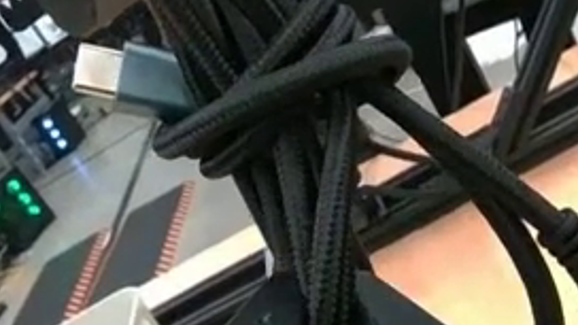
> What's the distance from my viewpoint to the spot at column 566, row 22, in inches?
20.7
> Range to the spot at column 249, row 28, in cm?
10.7
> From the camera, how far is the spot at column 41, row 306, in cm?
342.9
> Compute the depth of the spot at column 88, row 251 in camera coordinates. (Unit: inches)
148.3
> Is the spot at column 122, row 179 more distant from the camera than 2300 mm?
Yep
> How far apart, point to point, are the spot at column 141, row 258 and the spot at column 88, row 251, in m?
0.656
